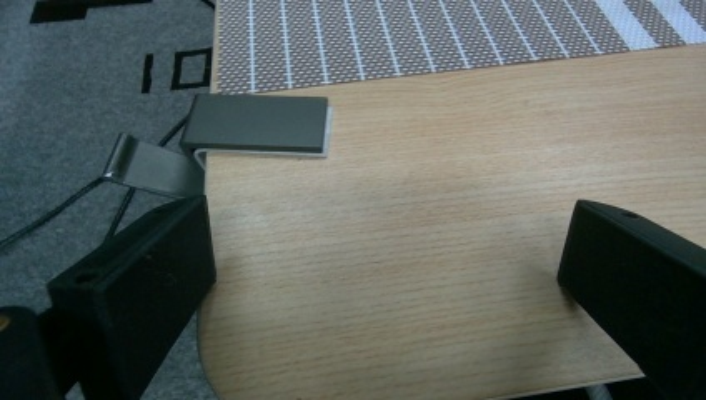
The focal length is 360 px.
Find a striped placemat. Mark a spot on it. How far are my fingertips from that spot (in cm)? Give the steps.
Where the fingertips would meet: at (383, 224), depth ≈ 11.4 cm
Striped placemat: at (295, 44), depth ≈ 13.6 cm
Forward = object depth − fingertip depth = 13.6 − 11.4 = 2.2 cm
Right of the fingertips ≈ -3.1 cm
Down from the fingertips ≈ -6.6 cm
Straight-line distance = √(forward² + right² + down²) = √(2.2² + (-3.1)² + (-6.6)²) = 7.6 cm
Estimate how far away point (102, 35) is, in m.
1.03
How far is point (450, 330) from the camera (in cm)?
9.0
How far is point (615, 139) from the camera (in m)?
0.12
